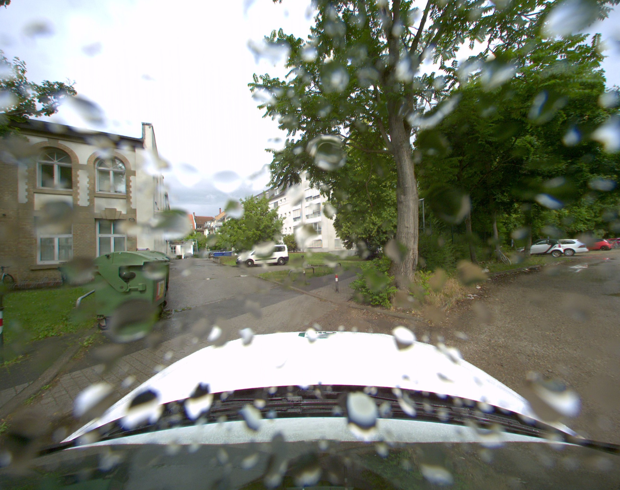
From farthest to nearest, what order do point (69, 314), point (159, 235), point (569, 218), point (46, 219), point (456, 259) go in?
1. point (569, 218)
2. point (159, 235)
3. point (46, 219)
4. point (456, 259)
5. point (69, 314)

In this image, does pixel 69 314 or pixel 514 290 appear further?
pixel 514 290

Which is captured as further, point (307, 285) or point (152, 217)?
point (152, 217)

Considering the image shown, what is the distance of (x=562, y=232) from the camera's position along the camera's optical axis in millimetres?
30613

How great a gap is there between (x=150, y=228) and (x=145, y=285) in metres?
10.9

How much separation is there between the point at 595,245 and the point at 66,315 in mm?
45881

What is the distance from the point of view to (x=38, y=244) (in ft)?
37.0

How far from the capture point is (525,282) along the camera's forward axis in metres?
7.80

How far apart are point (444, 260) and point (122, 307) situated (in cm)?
984

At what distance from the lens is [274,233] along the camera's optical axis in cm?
2951

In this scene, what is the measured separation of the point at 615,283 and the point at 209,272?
18870 millimetres

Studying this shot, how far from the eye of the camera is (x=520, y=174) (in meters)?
11.8

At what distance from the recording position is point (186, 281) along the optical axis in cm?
1080

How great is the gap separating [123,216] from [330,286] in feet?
40.8

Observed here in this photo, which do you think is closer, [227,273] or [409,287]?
[409,287]

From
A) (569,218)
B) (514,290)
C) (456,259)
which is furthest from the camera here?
(569,218)

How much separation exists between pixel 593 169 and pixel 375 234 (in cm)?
1254

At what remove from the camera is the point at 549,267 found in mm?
11685

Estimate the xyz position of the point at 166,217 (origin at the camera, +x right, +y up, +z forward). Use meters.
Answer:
(-10.36, 1.83, 16.21)

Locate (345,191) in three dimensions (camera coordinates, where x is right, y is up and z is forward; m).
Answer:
(0.84, 1.36, 6.15)

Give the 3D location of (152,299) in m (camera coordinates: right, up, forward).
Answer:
(-3.19, -1.08, 4.58)

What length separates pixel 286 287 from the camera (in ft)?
27.3

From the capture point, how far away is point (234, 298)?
6.75 metres
